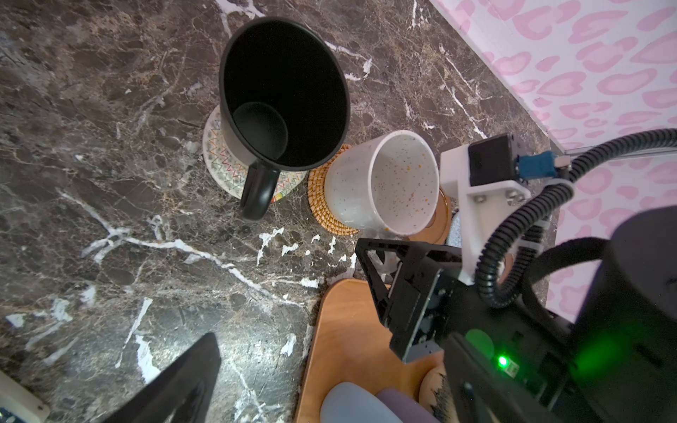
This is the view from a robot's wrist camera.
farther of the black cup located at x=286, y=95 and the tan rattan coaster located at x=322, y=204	The tan rattan coaster
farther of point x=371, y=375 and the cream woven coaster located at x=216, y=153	Point x=371, y=375
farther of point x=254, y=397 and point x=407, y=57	Point x=407, y=57
